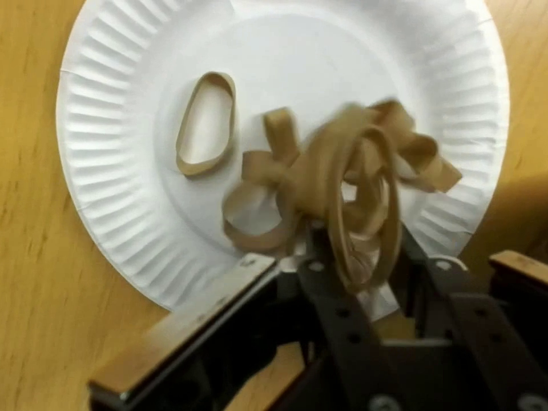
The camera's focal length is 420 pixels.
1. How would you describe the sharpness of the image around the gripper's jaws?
Somewhat blurred by motion.
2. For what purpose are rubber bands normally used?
Rubber bands are normally used to hold items together.
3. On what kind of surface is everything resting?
Everything is resting on a light brown surface that looks like wood.
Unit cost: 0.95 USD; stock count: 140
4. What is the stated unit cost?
The stated unit cost is 0.95 USD.
5. Depth to the spot at pixel (374, 388), please. [mm] Answer in a sentence.
The spot at pixel (374, 388) sits 77 mm from the camera.
